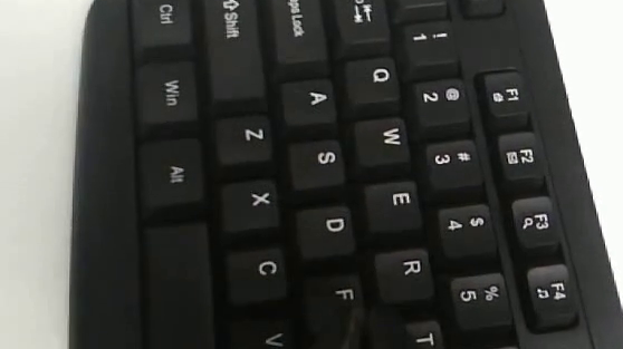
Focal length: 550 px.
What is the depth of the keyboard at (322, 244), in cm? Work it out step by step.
Physical span ≈ 14.2 cm
Edges: (73, 244), (603, 244)
Span in the image = 603 - 73 = 530 px
Depth = focal length * physical span / span in the image = 550 * 14.2 / 530 = 14.7 cm
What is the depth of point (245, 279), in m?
0.140
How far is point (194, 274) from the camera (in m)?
0.140
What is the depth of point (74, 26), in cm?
17.2
